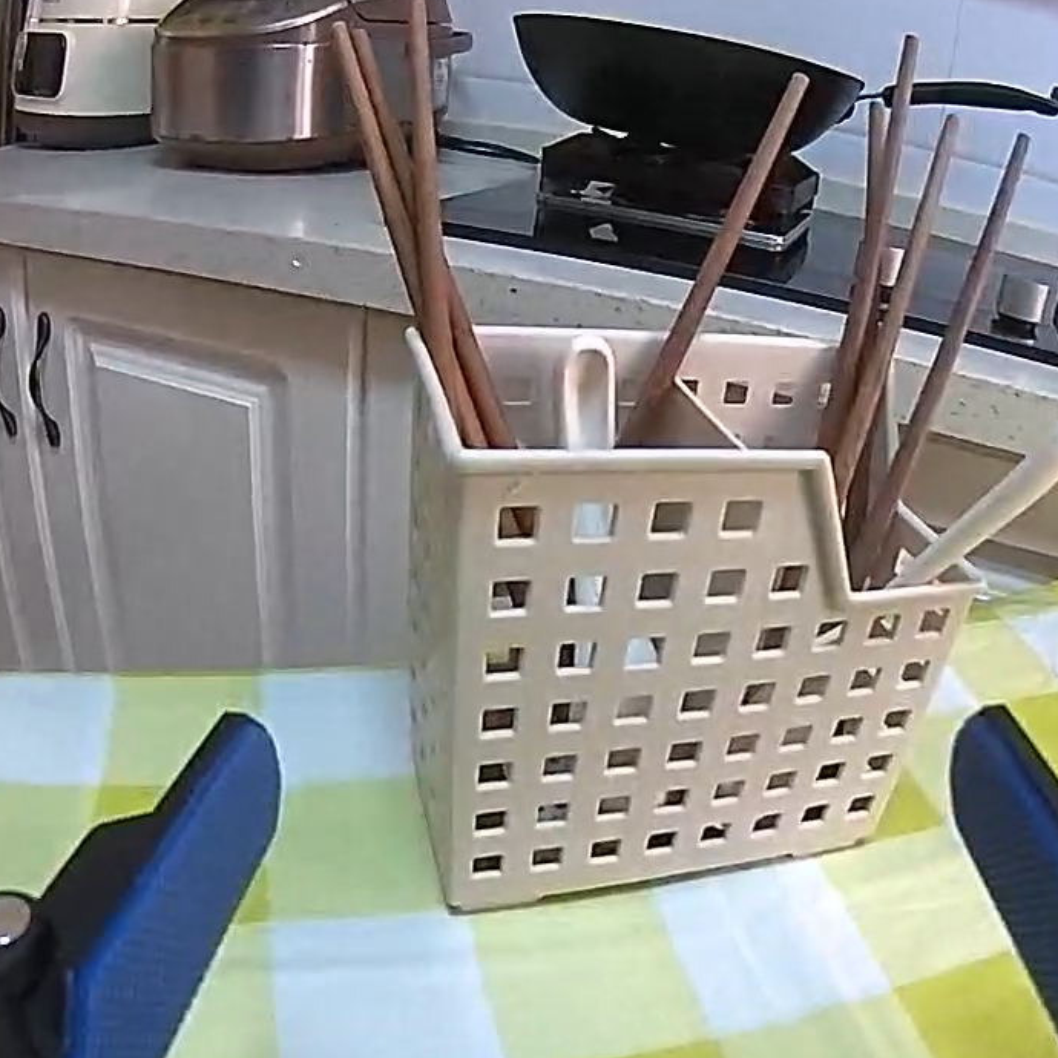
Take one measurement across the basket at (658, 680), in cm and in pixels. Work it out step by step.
Physical size ≈ 15.2 cm
Opposite edges: (687, 359), (700, 871)
Size in the image = √((700 − 687)² + (871 − 359)²) = 512 px
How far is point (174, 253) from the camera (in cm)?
62.3
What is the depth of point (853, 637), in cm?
23.6
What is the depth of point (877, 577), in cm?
27.5
